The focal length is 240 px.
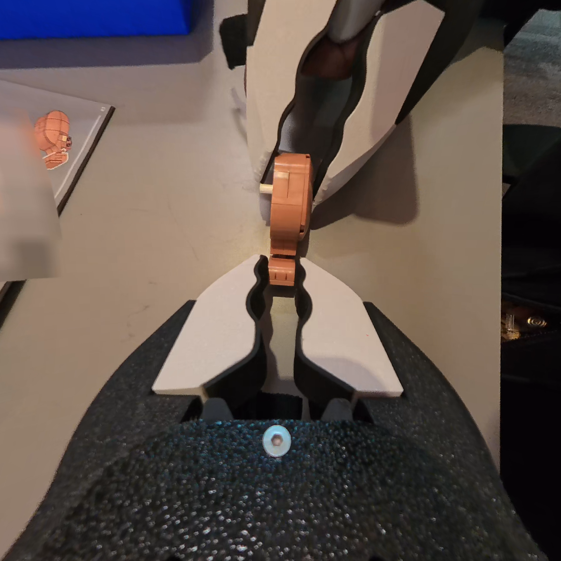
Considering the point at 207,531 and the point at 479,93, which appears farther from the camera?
the point at 479,93

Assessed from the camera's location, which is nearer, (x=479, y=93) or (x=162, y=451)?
(x=162, y=451)

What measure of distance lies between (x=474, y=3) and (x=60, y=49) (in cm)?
29.4

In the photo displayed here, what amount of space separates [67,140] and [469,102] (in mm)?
313

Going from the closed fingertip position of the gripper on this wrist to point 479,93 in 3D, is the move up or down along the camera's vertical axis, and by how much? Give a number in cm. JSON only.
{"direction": "up", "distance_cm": 14.0}

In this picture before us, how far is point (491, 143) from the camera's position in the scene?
0.180m

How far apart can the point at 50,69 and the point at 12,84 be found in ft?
0.097

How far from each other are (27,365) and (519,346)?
1.040 ft

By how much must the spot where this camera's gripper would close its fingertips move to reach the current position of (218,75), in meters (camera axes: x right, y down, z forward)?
(-0.050, -0.157, 0.051)

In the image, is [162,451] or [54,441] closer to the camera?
[162,451]

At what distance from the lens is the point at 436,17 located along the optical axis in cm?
9.9

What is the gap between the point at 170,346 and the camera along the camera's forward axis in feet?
0.243

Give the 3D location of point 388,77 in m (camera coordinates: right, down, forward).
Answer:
(0.050, -0.093, 0.108)

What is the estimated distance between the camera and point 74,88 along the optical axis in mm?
189

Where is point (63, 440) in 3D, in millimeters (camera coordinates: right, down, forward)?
(-123, 91, 133)

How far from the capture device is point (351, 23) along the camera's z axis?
0.119m

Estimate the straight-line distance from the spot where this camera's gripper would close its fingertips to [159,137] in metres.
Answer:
0.139

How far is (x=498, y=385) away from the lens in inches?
5.59

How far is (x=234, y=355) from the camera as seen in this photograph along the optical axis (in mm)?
71

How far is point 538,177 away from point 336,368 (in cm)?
25.2

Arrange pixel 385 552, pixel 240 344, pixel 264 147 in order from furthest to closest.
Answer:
1. pixel 264 147
2. pixel 240 344
3. pixel 385 552

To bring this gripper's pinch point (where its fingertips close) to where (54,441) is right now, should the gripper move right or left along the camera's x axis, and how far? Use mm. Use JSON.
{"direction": "left", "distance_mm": 127}

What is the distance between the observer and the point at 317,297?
9.5 cm

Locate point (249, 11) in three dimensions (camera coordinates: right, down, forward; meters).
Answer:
(-0.013, -0.110, 0.096)

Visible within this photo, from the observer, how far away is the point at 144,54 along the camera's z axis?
0.647 ft

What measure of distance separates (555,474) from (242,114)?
31.0 cm

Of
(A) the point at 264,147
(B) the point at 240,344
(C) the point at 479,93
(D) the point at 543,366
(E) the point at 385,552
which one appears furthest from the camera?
(C) the point at 479,93
